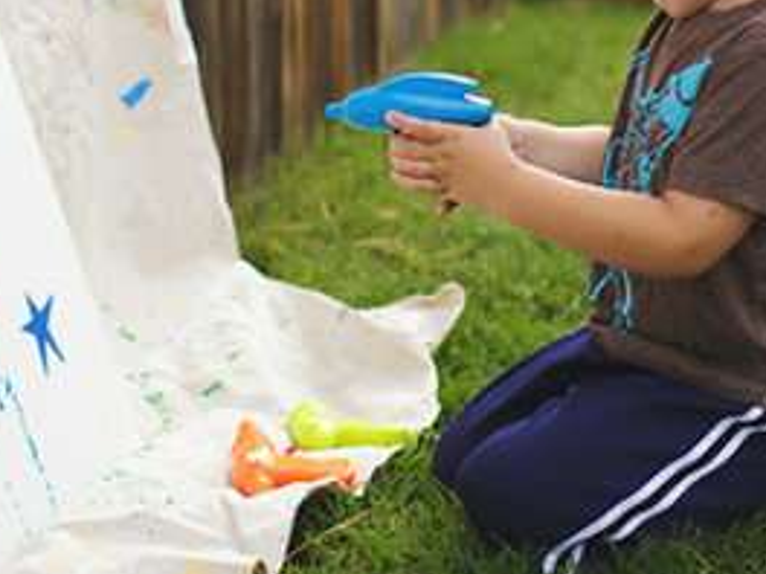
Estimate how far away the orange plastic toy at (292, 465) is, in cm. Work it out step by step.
Edge pixels: (232, 439), (356, 488)
Actual size ≈ 17.6 cm
Size in pixels = √((356 − 232)² + (488 − 439)²) = 133 px
Focal length ≈ 1820 px
Distance from the camera = focal length × actual size / size in pixels = 1820 × 17.6 / 133 = 240.8 cm
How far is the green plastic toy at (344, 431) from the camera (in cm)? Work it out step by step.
Edge pixels: (289, 413), (416, 442)
Actual size ≈ 18.3 cm
Size in pixels = √((416 − 289)² + (442 − 413)²) = 130 px
Distance from the camera = focal length × actual size / size in pixels = 1820 × 18.3 / 130 = 256.2 cm
